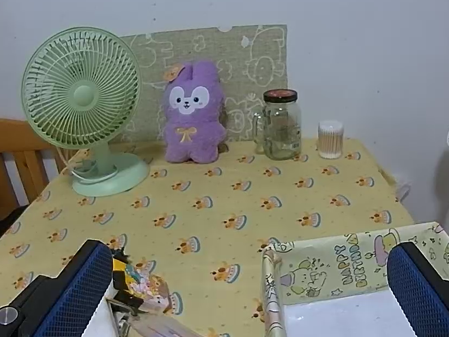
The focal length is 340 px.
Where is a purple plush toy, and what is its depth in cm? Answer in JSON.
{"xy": [192, 96], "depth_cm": 70.6}
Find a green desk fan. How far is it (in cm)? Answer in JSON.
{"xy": [80, 81], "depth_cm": 48.8}
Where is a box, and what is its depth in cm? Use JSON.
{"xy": [334, 281], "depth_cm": 33.2}
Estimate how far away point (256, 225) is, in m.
0.513
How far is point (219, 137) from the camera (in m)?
0.723
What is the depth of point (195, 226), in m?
0.518
